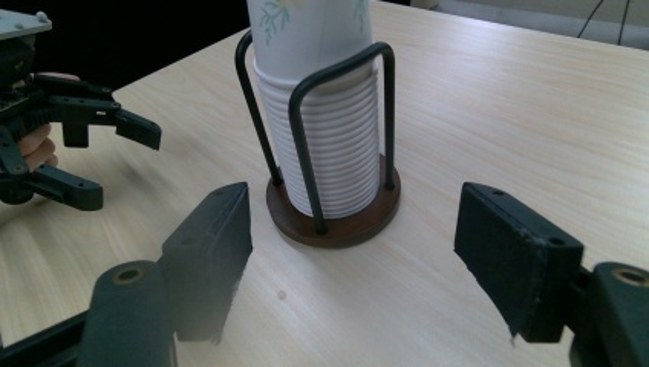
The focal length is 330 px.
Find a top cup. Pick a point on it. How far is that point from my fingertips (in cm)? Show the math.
Where the fingertips would meet: at (350, 202), depth ≈ 11.2 cm
Top cup: at (309, 32), depth ≈ 15.3 cm
Forward = object depth - fingertip depth = 15.3 - 11.2 = 4.1 cm
Right of the fingertips ≈ -1.5 cm
Down from the fingertips ≈ -7.6 cm
Straight-line distance = √(forward² + right² + down²) = √(4.1² + (-1.5)² + (-7.6)²) = 8.8 cm
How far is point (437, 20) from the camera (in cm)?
47.9
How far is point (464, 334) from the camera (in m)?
0.19
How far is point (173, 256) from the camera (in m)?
0.07
